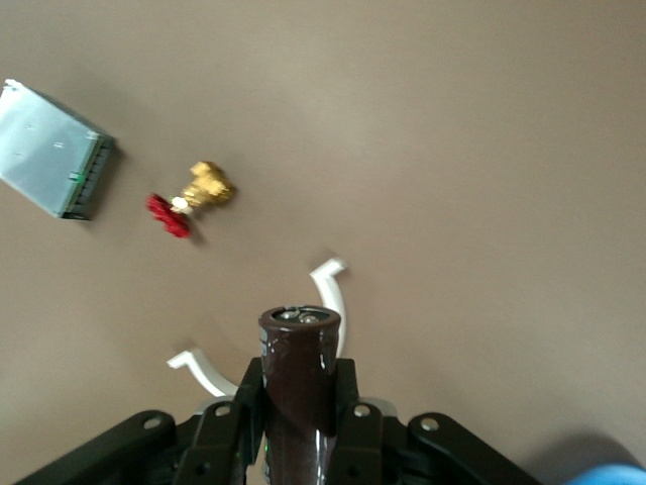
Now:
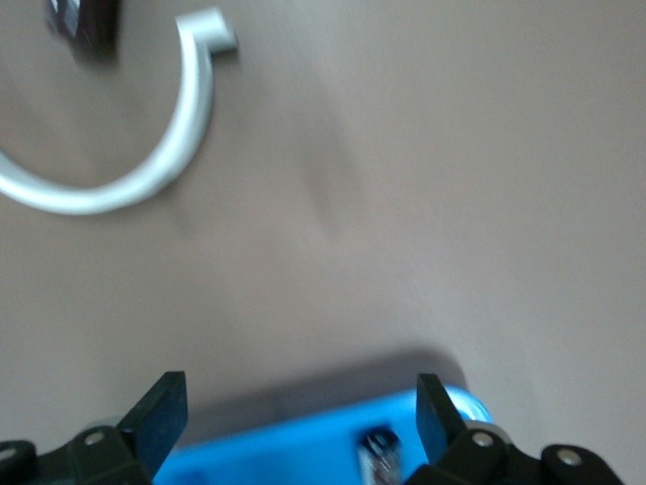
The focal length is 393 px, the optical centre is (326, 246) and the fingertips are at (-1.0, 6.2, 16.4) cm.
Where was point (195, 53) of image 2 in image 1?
[326, 284]
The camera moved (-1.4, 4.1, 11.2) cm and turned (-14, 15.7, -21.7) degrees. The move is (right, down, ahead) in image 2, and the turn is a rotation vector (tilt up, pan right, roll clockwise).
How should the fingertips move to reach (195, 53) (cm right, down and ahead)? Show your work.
Same point in image 1: (326, 284)
Lens distortion: small
With the camera's turn undone = (326, 284) rotated by (14, -15.7, 21.7) degrees = (221, 165)
Disparity in y = 165 - 53 = 112 px
Pixels from centre = 165 - 246 = -81 px
Depth = (focal length * move down - pixels from centre * move ahead) / disparity = (393 * 4.1 - (-81) * 11.2) / 112 = (1611.3 - (-907.2)) / 112 = 2518.5 / 112 = 22.5 cm
Right of the camera ~ -7.6 cm
Down from the camera ~ -11.2 cm
From the fingertips = (right, down, depth) - fingertips = (-7.6, -11.2, 22.5) - (-1.0, 6.2, 16.4) = (-6.6, -17.4, 6.1) cm
If I closed now, would that point be between the fingertips? no
